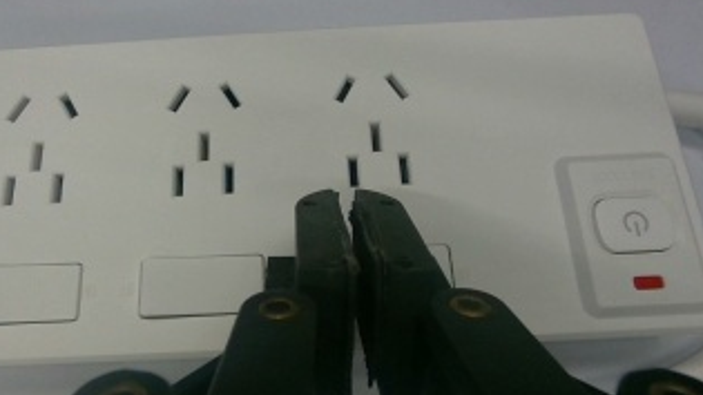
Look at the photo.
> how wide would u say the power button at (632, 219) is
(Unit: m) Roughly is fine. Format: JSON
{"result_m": 0.02}
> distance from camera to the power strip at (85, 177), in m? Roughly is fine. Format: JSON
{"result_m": 0.12}
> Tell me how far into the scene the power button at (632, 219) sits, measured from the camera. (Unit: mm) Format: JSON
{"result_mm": 113}
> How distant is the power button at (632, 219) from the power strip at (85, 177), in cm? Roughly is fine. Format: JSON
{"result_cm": 13}
